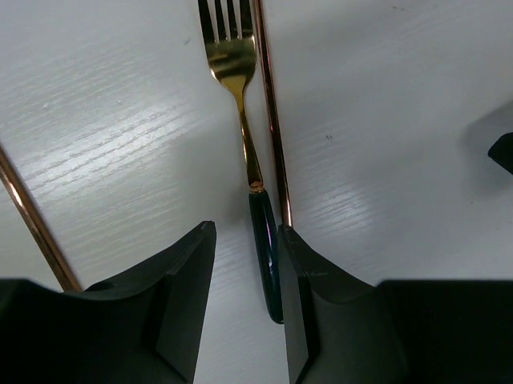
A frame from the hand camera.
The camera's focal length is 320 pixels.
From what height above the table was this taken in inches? 6.5 in
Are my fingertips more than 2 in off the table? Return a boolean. False
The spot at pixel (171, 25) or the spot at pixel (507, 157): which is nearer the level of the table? The spot at pixel (171, 25)
